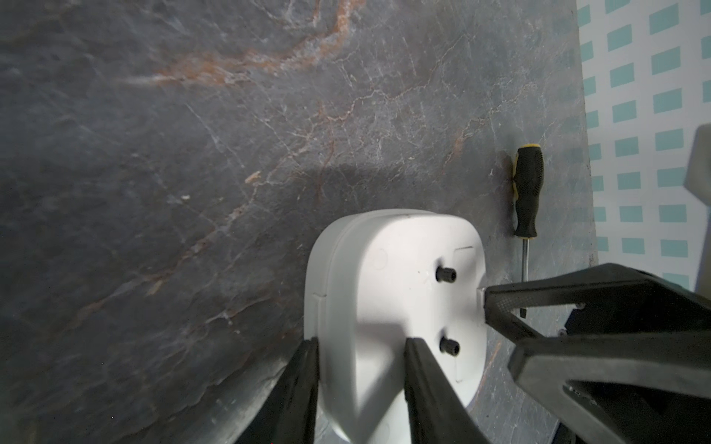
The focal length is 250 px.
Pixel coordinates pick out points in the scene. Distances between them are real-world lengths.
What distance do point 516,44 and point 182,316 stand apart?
34.8cm

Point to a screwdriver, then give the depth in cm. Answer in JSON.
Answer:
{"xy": [527, 192], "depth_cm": 22.7}

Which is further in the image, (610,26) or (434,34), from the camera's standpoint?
(610,26)

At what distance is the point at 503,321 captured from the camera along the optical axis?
0.449 feet

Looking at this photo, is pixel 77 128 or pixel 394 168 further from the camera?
pixel 394 168

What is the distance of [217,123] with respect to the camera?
0.093 meters

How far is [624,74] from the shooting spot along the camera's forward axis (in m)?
0.434

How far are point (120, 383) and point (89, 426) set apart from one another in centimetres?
1.1

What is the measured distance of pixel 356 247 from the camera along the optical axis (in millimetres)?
87

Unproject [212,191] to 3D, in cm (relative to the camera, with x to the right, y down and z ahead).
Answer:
(-5.4, -0.8, 9.1)

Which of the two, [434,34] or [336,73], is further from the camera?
[434,34]

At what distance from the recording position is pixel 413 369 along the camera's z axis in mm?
79

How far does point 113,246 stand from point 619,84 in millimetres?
688

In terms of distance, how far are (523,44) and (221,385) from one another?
1.230 feet

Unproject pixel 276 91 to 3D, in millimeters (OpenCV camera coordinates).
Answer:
(-35, -50, 106)

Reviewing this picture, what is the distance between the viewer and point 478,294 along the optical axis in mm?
134

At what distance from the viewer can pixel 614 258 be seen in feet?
1.627

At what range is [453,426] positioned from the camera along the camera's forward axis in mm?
60
